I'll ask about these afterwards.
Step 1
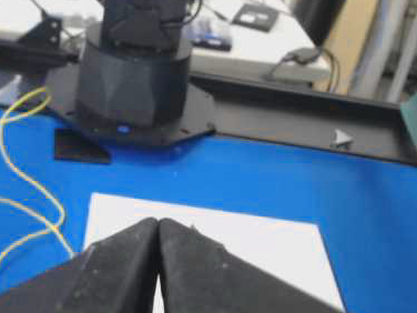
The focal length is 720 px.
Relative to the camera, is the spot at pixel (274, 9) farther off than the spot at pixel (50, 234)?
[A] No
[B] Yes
B
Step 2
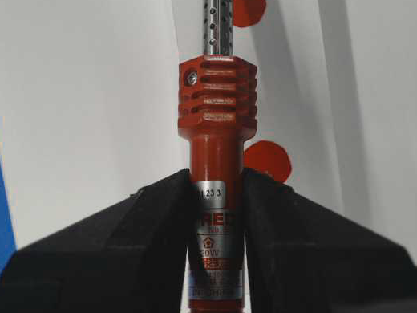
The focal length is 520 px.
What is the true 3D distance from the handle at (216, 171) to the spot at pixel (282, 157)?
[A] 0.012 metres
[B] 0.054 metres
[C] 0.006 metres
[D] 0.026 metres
B
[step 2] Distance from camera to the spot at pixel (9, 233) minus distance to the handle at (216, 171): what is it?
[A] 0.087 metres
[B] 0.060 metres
A
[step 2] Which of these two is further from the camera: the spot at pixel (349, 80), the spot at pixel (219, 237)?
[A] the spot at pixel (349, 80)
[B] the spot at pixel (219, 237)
A
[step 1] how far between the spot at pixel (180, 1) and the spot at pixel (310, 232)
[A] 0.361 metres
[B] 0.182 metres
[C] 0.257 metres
C
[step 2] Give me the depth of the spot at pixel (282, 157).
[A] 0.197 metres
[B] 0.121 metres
A
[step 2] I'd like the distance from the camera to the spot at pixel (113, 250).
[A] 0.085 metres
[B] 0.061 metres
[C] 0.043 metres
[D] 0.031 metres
A
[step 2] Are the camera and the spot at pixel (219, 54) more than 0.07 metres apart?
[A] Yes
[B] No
A
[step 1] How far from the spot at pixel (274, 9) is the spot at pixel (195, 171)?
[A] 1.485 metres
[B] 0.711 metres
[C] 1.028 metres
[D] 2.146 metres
B
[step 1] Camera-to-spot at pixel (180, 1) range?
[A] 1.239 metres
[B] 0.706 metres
B
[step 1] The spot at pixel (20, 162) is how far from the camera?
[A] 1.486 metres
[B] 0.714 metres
B
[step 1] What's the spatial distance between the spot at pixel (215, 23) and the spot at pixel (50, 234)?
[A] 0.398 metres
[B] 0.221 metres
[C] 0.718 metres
C
